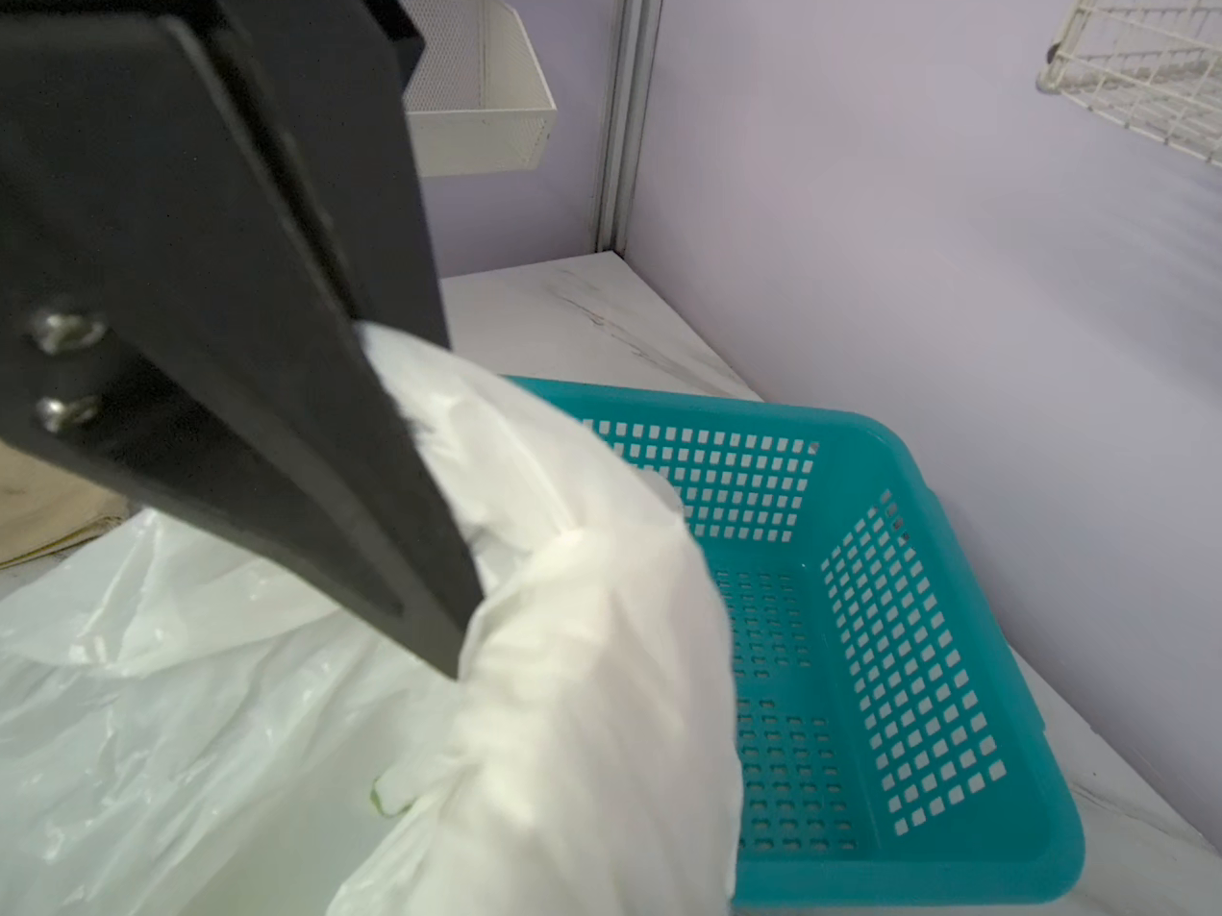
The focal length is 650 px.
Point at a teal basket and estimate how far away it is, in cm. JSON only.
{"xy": [905, 793], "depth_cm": 33.5}
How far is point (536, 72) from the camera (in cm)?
49.9
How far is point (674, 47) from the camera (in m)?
0.62
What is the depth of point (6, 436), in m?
0.09
